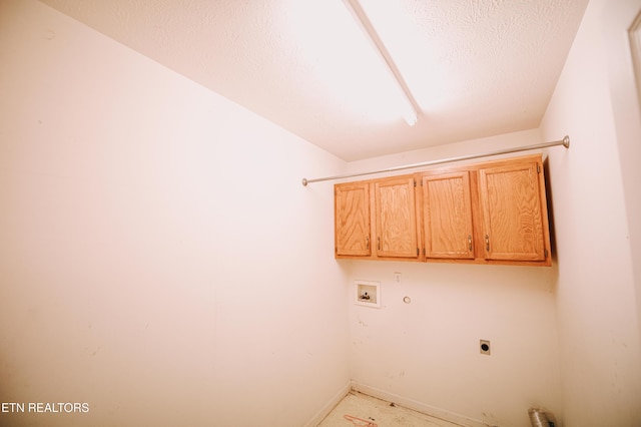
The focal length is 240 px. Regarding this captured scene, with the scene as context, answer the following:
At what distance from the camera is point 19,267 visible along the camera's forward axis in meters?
0.88

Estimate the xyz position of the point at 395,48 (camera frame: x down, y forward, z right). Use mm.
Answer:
(-841, 1222, 381)

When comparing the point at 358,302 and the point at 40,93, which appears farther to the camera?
the point at 358,302

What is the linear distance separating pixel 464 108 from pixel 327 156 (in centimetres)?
139

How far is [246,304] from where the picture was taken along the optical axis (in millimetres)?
1706

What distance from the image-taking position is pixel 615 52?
2.42 feet

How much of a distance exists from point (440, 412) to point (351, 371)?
0.94 meters

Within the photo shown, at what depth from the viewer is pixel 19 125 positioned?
0.91 metres

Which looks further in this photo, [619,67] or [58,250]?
[58,250]

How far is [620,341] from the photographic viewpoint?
0.89 m

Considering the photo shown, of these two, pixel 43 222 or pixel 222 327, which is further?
pixel 222 327

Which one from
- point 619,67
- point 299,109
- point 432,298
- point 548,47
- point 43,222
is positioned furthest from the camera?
point 432,298

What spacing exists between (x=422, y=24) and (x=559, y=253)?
176 cm

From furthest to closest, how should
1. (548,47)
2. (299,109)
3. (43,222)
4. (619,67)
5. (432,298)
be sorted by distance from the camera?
(432,298) > (299,109) > (548,47) > (43,222) > (619,67)

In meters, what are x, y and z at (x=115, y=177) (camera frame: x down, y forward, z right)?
(-0.17, 1.14, -0.98)

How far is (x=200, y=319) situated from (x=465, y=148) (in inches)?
107

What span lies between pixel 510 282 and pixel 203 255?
253cm

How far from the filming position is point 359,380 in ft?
9.00

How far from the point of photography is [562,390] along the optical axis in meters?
1.86

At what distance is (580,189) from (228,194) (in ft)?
6.55

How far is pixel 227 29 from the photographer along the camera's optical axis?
1110mm

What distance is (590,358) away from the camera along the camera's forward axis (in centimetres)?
119

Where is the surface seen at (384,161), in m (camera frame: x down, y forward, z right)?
(-0.62, 2.87, 0.76)
